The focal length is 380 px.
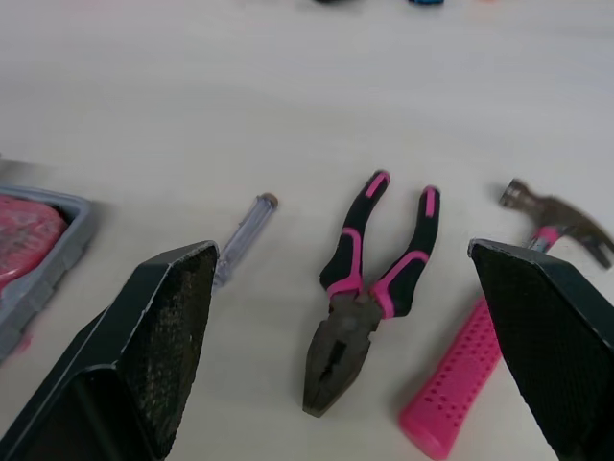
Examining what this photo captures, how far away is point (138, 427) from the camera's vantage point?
60 mm

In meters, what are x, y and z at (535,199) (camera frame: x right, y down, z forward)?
(0.144, -0.019, 0.230)

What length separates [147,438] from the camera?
0.062 meters

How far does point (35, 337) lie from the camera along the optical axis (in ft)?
0.587

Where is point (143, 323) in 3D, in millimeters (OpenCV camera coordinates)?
(-27, 15, 61)

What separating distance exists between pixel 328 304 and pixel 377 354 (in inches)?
1.38

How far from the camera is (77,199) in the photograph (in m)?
0.218

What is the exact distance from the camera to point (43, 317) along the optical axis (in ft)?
0.609

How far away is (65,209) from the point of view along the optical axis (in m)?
0.218

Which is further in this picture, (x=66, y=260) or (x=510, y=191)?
(x=510, y=191)

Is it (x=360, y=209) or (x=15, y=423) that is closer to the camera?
(x=15, y=423)

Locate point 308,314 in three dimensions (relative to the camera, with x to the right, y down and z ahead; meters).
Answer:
(0.001, 0.043, 0.190)

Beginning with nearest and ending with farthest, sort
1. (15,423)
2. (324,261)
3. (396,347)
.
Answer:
(15,423) → (396,347) → (324,261)

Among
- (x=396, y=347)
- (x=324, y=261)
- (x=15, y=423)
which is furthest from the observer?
(x=324, y=261)

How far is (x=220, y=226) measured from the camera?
0.736 ft

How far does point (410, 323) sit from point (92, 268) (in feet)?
0.567

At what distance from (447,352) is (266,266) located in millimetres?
102

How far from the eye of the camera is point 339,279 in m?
0.190

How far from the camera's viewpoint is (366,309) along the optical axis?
18.3cm

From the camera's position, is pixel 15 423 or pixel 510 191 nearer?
pixel 15 423

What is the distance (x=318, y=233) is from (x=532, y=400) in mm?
155

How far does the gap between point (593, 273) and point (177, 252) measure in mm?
222

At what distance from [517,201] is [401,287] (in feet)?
0.334
